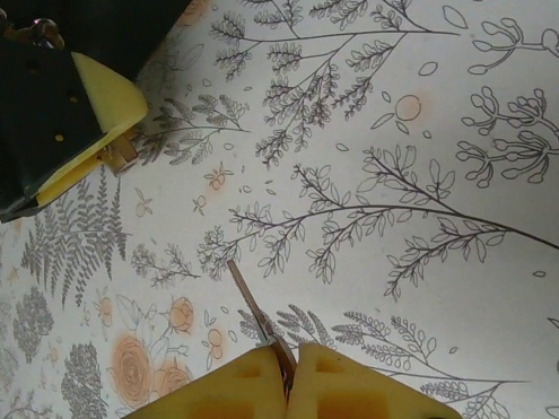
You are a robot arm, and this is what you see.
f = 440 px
How far does the camera sit from the spot at column 497, row 403?
A) 2.8 centimeters
B) 1.3 centimeters
C) 12.6 centimeters
D) 6.0 centimeters

C

I'd like the distance from the camera to the spot at column 267, row 307.
A) 32.3 centimeters
B) 18.4 centimeters
C) 56.7 centimeters

B

distance camera the spot at column 131, row 371
A) 24.6 centimeters
B) 45.3 centimeters
C) 7.3 centimeters
D) 13.4 centimeters

A

How much more distant from the viewpoint is the spot at column 206, row 181 than the spot at column 549, row 166?
A) 5.1 centimeters
B) 9.2 centimeters

B

Judge whether the spot at column 469, row 335 lies more than 29 centimeters away from the camera.
A) Yes
B) No

B

The spot at column 413, row 141 is how far from the camera?
A) 14.6 centimeters
B) 9.1 centimeters
C) 37.2 centimeters
D) 23.3 centimeters

A

Estimate the distance that separates the spot at column 206, row 181 and the spot at column 131, row 371.
A) 18.5 centimeters
B) 11.9 centimeters
C) 7.7 centimeters
D) 5.0 centimeters

B

